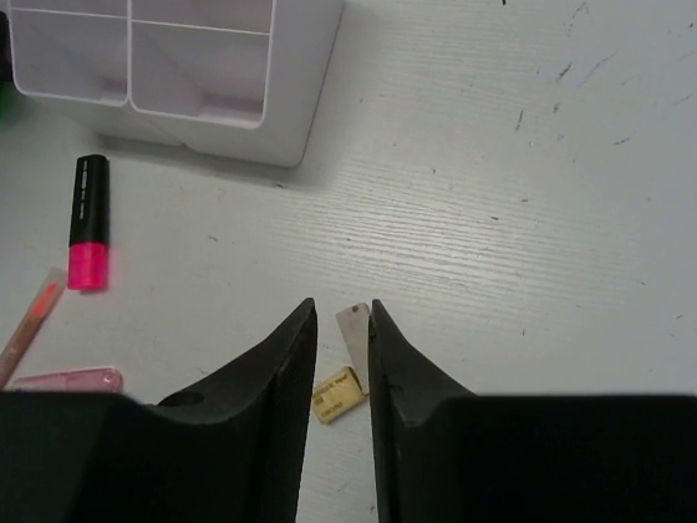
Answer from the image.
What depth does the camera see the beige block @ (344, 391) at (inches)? Around 12.0 inches
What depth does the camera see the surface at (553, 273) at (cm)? Around 29.8 centimetres
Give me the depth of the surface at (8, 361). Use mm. Around 372 millimetres
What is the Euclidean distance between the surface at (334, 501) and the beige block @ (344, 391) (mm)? Around 70 millimetres
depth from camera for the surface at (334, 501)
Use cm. Around 30.6 centimetres
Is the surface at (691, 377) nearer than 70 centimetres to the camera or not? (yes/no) Yes
